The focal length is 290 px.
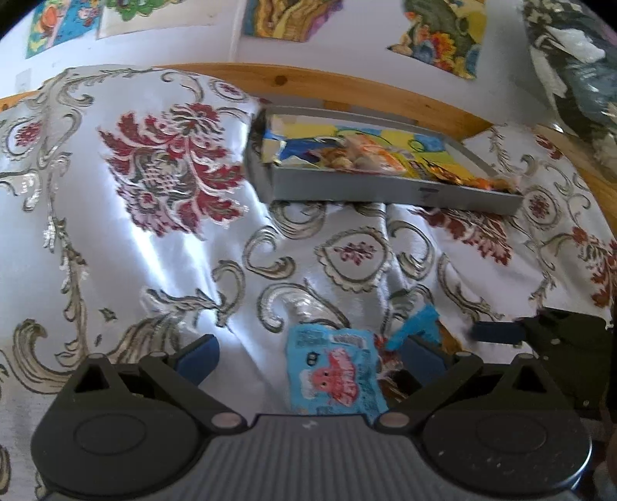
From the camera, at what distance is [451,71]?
47.7 cm

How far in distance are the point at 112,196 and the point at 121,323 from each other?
9.6 centimetres

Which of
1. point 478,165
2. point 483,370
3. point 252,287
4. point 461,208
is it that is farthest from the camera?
point 478,165

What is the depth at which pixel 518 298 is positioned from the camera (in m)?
0.256

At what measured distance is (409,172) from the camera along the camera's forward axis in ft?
1.047

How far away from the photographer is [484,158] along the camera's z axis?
0.413m

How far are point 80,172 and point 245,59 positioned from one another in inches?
16.40

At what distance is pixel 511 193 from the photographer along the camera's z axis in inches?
12.03

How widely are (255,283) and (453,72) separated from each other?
64.4 centimetres

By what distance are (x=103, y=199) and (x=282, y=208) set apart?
173 mm

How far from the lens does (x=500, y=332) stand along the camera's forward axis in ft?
0.625

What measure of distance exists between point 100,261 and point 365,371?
0.192 metres

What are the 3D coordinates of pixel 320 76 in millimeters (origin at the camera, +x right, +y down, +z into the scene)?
(16, -331, 413)

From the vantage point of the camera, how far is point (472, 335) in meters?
0.221

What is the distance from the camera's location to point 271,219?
278 millimetres

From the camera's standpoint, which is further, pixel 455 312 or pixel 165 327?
pixel 455 312

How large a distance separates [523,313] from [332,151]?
0.292 meters

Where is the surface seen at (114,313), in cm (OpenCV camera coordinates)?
(-11.7, 2.7, 13.9)

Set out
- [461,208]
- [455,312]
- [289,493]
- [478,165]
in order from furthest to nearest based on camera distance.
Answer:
[478,165]
[461,208]
[455,312]
[289,493]

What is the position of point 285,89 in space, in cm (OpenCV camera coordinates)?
(-4.4, -30.3, 41.9)

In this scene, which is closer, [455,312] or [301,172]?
[455,312]

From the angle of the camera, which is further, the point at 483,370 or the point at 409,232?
the point at 409,232

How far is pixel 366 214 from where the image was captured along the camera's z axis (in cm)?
28.1
